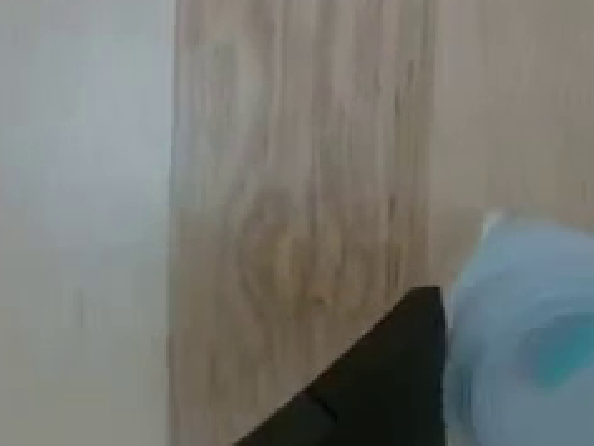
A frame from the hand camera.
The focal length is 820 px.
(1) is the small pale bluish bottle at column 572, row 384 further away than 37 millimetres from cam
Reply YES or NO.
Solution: YES
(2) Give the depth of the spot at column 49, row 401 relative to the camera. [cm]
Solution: Around 16.3 centimetres.
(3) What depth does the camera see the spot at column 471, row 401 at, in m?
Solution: It's roughly 0.090 metres from the lens.
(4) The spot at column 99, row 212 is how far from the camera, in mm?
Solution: I'd estimate 158 millimetres.
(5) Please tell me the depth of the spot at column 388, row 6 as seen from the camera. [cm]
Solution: Depth: 14.7 centimetres.
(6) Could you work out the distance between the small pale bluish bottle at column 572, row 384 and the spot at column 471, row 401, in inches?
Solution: Roughly 0.4 inches.
